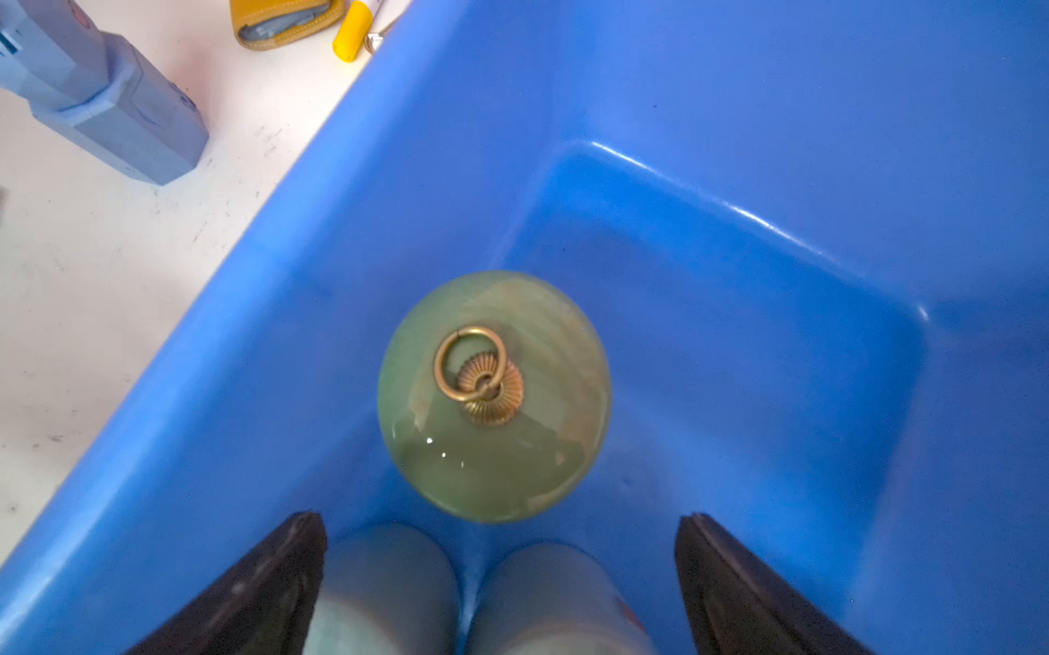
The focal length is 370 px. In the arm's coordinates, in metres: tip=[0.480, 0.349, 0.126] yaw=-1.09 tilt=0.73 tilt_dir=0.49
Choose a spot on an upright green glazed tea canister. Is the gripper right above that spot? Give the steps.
Upright green glazed tea canister: pixel (499, 471)
Where the gripper would land: (510, 518)
Error right in the picture ≈ -0.003 m
Error up in the picture ≈ 0.013 m
Picture right, in the arm's axes = (cos(yaw), sin(yaw)) = (cos(-1.09), sin(-1.09)) = (0.462, -0.887)
Picture up, in the arm's axes = (-sin(yaw), cos(yaw)) = (0.887, 0.462)
Move = error right · picture right + error up · picture up = -0.003 · (0.462, -0.887) + 0.013 · (0.887, 0.462) = (0.010, 0.009) m
Target = tip + move = (0.480, 0.349) + (0.010, 0.009) = (0.490, 0.358) m
Length of the move = √(0.010² + 0.009²) = 0.013 m
Lined up (within 0.02 m)? 0.013 < 0.02, so yes
